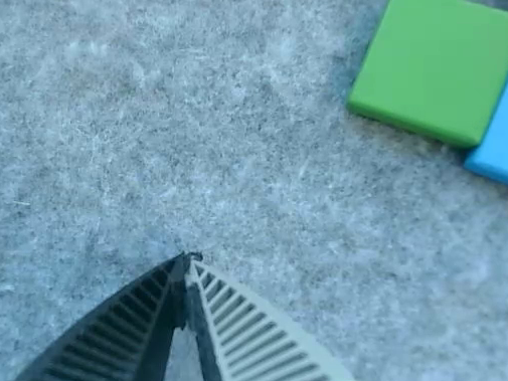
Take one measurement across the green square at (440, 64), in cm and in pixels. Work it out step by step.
Real size ≈ 3.4 cm
Endpoints: (372, 42), (503, 86)
Size in the image = √((503 − 372)² + (86 − 42)²) = 138 px
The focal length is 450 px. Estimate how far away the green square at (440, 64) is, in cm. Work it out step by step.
Distance from the camera = focal length × real size ÷ size in the image = 450 × 3.4 ÷ 138 = 11.1 cm
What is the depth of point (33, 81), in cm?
14.5
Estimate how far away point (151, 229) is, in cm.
13.6
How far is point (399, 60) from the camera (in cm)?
12.0
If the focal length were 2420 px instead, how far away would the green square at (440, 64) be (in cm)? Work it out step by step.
Distance from the camera = focal length × real size ÷ size in the image = 2420 × 3.4 ÷ 138 = 59.6 cm
